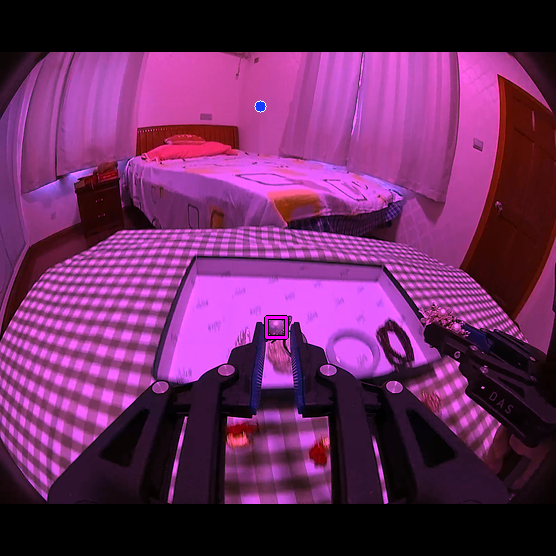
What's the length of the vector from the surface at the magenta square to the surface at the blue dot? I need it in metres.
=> 2.868 metres
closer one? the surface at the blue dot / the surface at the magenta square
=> the surface at the magenta square
